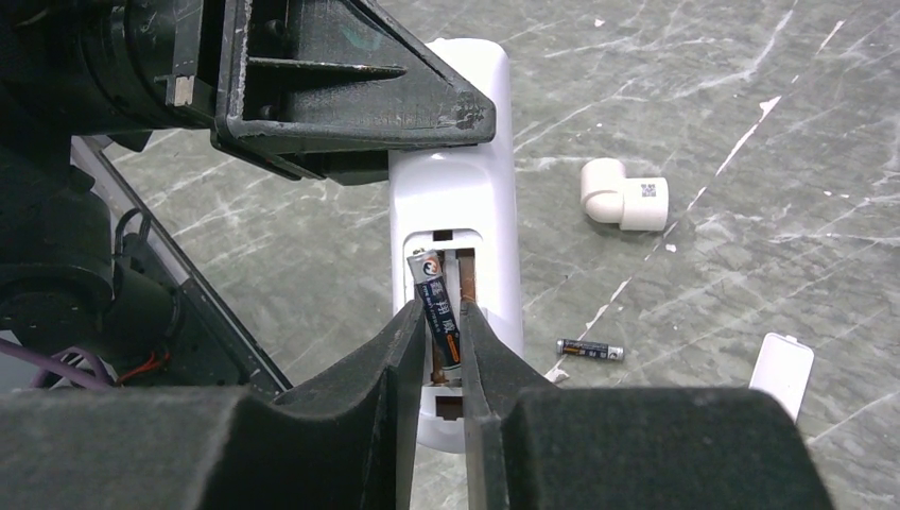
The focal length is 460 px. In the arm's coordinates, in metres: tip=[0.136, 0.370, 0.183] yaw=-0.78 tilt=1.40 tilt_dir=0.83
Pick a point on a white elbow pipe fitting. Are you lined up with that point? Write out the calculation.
White elbow pipe fitting: pixel (623, 201)
Spot straight below the gripper: (440, 310)
Offset right in the image ~ 0.094 m
Offset up in the image ~ 0.132 m
Image right, in the arm's axes = (cos(yaw), sin(yaw)) = (cos(-0.78), sin(-0.78)) = (0.711, -0.703)
Image up, in the arm's axes = (-sin(yaw), cos(yaw)) = (0.703, 0.711)
Move = offset right * image right + offset up * image up = 0.094 * (0.711, -0.703) + 0.132 * (0.703, 0.711) = (0.160, 0.028) m
Goal = tip + move = (0.136, 0.370) + (0.160, 0.028) = (0.296, 0.398) m
Distance to move = sqrt(0.160**2 + 0.028**2) = 0.162 m
Lined up (within 0.02 m)? 0.162 >= 0.02, so no
